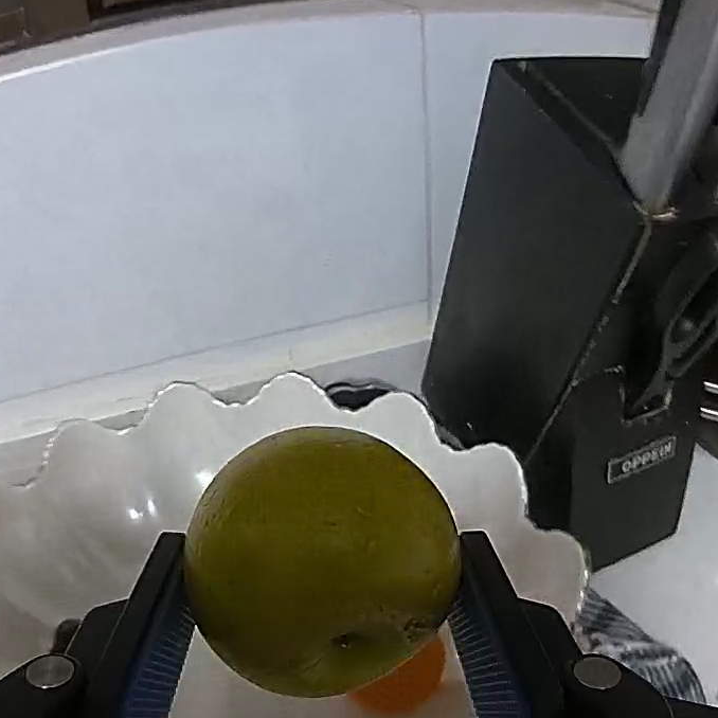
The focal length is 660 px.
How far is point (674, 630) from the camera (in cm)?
26.6
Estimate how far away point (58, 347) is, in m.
0.361
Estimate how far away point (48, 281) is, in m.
0.338
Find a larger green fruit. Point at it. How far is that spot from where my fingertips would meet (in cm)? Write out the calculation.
Where the fingertips would meet: at (328, 551), depth ≈ 12.9 cm
Larger green fruit: at (321, 561), depth ≈ 9.5 cm
Ahead = object depth - fingertip depth = 9.5 - 12.9 = -3.4 cm
Right of the fingertips ≈ -0.1 cm
Down from the fingertips ≈ -0.8 cm
Straight-line distance = sqrt(ahead^2 + right^2 + down^2) = sqrt((-3.4)^2 + (-0.1)^2 + (-0.8)^2) = 3.5 cm
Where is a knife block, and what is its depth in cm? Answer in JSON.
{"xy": [544, 333], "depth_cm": 25.0}
